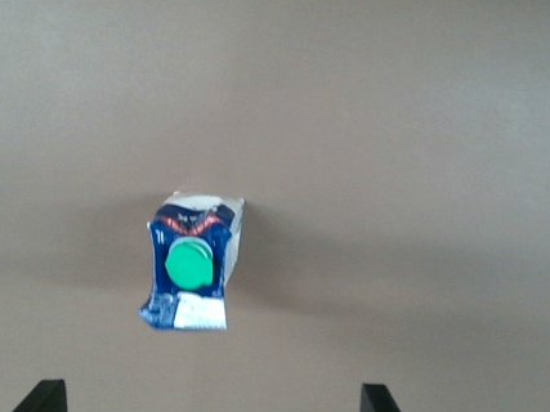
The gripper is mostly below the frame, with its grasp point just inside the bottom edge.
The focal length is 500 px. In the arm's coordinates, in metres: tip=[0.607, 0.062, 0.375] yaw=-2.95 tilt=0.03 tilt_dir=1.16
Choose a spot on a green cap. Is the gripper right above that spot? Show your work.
Green cap: at (189, 263)
Going straight down, the gripper lands at: (243, 222)
Gap right in the image: about -0.034 m
Gap up in the image: about 0.000 m
Image right, in the arm's axes = (cos(yaw), sin(yaw)) = (cos(-2.95), sin(-2.95)) = (-0.982, -0.190)
Image up, in the arm's axes = (-sin(yaw), cos(yaw)) = (0.190, -0.982)
Move = gap right * image right + gap up * image up = -0.034 * (-0.982, -0.190) + 0.000 * (0.190, -0.982) = (0.033, 0.006) m
New position = tip + move = (0.607, 0.062) + (0.033, 0.006) = (0.640, 0.068) m
Length of the move = sqrt(0.033^2 + 0.006^2) = 0.034 m
Lined up (within 0.02 m)? 0.034 >= 0.02, so no
